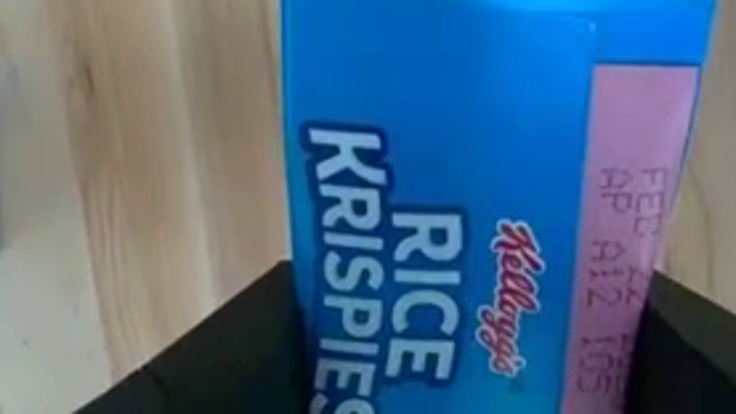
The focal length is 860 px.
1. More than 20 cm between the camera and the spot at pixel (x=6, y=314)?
Yep
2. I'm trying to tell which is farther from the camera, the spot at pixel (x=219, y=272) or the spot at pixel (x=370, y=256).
The spot at pixel (x=219, y=272)
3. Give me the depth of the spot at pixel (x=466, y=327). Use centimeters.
Around 9 cm
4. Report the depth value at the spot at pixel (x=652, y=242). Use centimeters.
Around 9 cm
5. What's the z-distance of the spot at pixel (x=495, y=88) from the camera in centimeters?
Around 8 cm
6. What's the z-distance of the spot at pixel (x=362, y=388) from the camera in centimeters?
Around 9 cm
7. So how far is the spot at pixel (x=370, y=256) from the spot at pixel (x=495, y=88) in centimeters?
Around 2 cm
